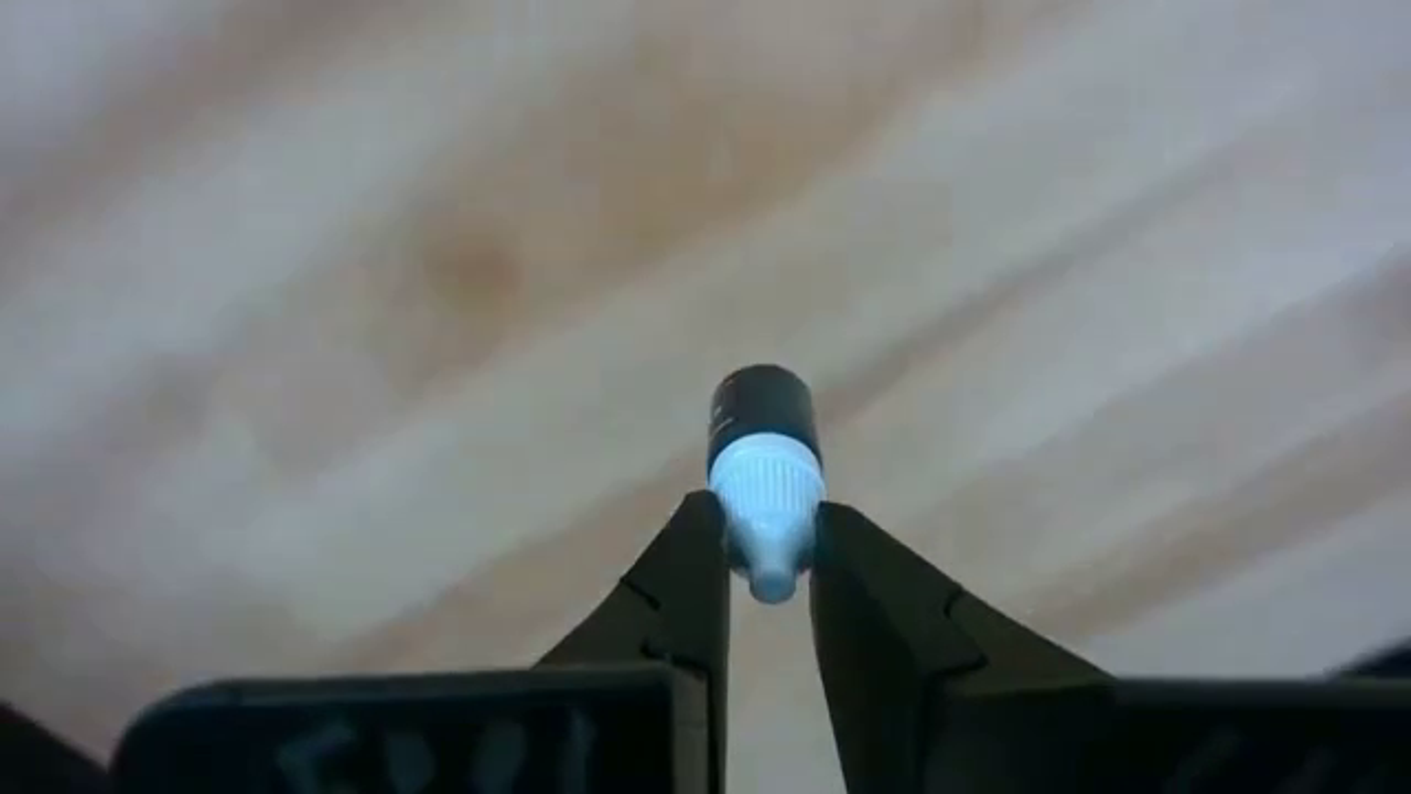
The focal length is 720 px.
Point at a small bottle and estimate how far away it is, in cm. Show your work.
Location: (766, 462)
Edges: (715, 493), (821, 474)
Size in the image = sqrt((821 - 715)^2 + (493 - 474)^2) = 108 px
Physical size: about 1.6 cm
Depth = focal length * physical size / size in the image = 720 * 1.6 / 108 = 10.7 cm
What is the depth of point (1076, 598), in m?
0.21
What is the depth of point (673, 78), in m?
0.14
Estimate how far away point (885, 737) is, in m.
0.07
